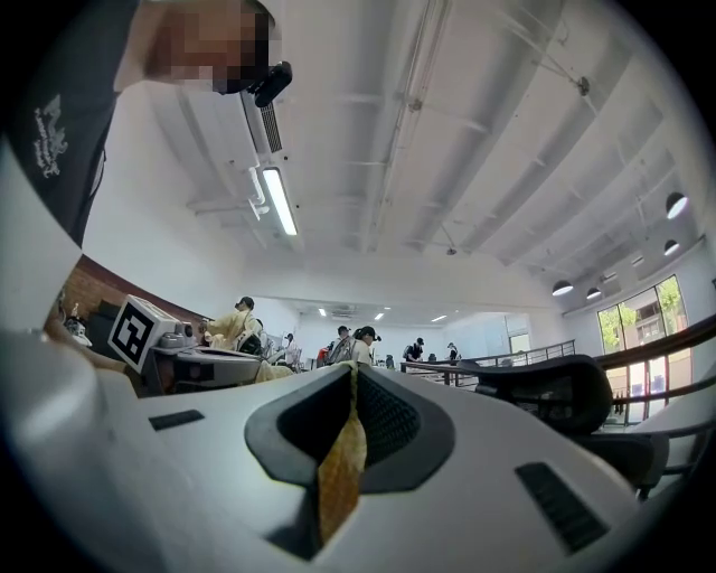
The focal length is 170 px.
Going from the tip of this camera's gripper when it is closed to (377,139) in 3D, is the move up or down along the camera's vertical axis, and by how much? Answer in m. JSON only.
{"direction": "up", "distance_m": 1.910}

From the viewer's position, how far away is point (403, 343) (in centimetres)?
584.0

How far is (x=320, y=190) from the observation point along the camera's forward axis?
2571 mm

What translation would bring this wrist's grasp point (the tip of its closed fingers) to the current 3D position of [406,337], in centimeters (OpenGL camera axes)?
(177.9, -190.7, -576.8)

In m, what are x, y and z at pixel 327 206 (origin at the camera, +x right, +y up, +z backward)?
(-0.559, 1.404, -2.884)

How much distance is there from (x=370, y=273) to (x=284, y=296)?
203.8 centimetres

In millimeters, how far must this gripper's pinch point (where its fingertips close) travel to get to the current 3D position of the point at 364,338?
1875

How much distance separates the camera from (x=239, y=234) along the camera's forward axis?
3168 millimetres

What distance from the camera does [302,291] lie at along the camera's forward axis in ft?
12.06

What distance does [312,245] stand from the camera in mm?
3996

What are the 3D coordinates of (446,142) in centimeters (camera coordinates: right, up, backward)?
(126.0, 200.2, -181.5)

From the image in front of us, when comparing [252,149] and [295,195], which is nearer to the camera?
[252,149]

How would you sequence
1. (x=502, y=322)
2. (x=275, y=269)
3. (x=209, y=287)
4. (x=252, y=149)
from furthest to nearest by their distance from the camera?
(x=502, y=322) → (x=275, y=269) → (x=209, y=287) → (x=252, y=149)

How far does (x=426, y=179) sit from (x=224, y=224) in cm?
393.6

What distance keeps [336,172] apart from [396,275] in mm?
2578

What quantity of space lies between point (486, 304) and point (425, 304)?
1.84 meters

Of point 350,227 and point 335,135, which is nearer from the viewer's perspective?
point 335,135

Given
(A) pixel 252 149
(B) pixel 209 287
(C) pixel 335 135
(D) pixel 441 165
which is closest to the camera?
(A) pixel 252 149

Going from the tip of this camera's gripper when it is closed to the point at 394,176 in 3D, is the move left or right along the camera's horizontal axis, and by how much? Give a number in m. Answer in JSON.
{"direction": "right", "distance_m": 0.537}

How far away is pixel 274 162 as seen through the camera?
1.88 m

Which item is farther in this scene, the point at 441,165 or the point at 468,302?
the point at 468,302

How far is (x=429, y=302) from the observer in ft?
12.58

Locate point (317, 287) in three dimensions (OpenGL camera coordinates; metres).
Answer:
(-0.922, -0.075, -3.744)

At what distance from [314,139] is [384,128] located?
90.2 centimetres

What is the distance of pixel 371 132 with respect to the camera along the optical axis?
1.70m

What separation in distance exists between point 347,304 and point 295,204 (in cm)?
233.3

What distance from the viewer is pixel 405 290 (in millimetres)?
3903
